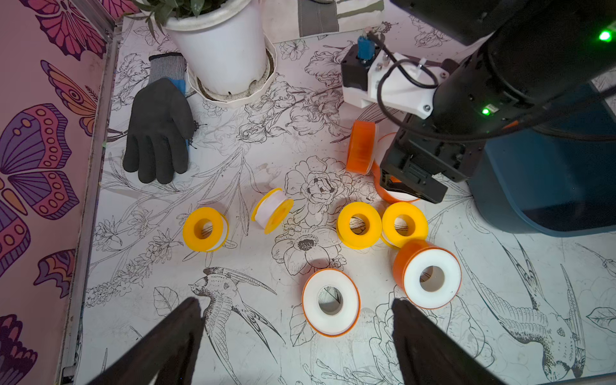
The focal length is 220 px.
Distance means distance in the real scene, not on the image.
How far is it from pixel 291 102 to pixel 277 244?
0.230 m

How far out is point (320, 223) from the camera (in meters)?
0.318

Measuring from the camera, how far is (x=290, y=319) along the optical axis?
285mm

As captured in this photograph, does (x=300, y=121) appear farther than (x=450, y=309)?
Yes

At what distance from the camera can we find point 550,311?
267 mm

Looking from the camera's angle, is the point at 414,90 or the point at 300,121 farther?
the point at 300,121

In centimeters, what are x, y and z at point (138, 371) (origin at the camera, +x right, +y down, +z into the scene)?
(-4.4, 4.8, 6.0)

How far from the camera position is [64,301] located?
13.97 inches

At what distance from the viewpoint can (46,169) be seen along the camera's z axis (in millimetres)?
360

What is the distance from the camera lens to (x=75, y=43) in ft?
1.460

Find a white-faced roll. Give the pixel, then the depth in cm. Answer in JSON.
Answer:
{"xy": [311, 300], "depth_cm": 27.0}

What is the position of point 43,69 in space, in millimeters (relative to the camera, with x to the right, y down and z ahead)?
(-451, -199, 382)

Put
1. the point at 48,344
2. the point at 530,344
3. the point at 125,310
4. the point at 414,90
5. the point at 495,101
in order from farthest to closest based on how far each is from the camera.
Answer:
the point at 48,344 → the point at 125,310 → the point at 530,344 → the point at 414,90 → the point at 495,101

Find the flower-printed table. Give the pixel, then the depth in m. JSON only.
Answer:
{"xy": [267, 333], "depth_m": 0.282}

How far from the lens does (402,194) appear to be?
0.301 m

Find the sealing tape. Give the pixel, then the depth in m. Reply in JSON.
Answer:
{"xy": [343, 226], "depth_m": 0.293}

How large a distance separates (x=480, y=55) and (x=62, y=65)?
25.46 inches

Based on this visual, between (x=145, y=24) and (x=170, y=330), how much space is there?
0.619 m

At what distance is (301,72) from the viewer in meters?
0.400

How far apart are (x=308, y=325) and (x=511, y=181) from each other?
34.4cm
